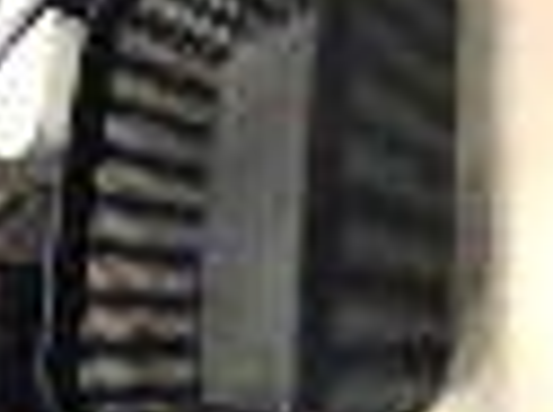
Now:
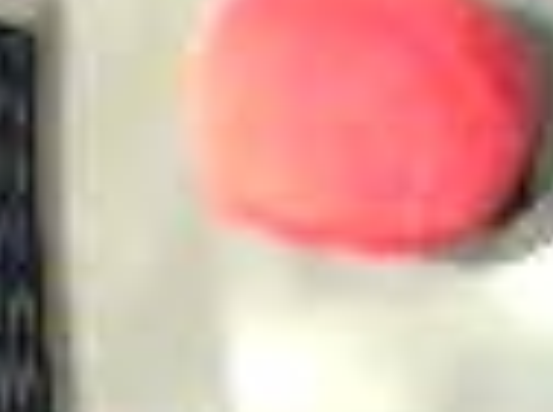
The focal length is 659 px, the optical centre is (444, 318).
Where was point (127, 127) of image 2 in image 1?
out of view
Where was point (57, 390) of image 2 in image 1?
[459, 281]
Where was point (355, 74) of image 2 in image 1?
out of view
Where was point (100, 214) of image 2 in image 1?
out of view
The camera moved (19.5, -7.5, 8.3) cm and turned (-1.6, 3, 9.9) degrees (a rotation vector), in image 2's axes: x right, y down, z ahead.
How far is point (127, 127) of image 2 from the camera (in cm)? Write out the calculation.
In image 1: out of view, so can't triangulate
Depth by eye ≈ 28.0 cm
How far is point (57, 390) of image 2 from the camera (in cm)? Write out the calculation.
In image 1: (459, 281)
Lens distortion: too large to triangulate
Depth by eye ≈ 32.4 cm
